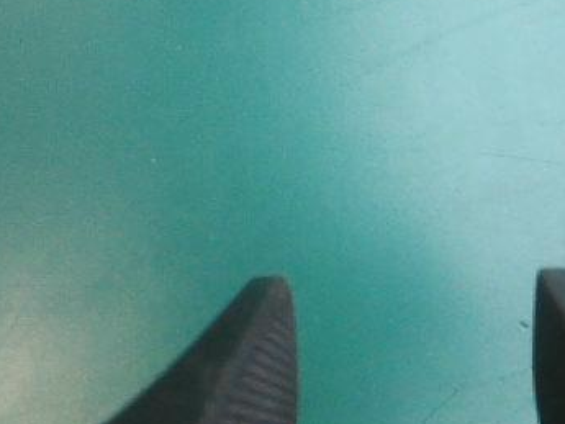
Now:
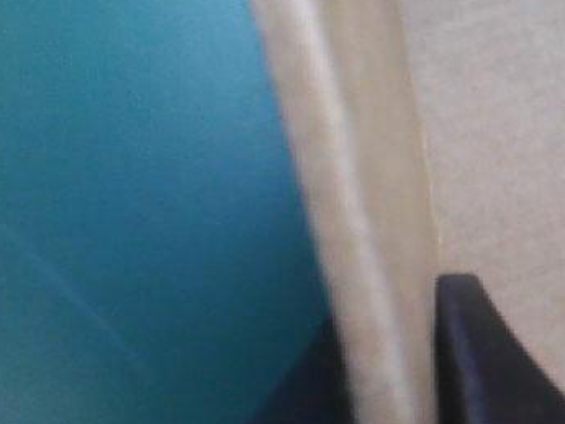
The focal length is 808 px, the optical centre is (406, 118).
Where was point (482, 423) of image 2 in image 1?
on the gripper
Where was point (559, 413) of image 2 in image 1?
on the gripper
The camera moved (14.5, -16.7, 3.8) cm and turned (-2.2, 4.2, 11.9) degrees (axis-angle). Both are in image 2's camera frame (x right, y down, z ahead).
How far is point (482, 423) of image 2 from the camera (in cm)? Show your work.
Match in image 1: it moves with the camera, so can't triangulate
Estimated depth ≈ 7.8 cm
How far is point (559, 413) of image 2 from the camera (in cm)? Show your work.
Match in image 1: it moves with the camera, so can't triangulate
Estimated depth ≈ 7.9 cm
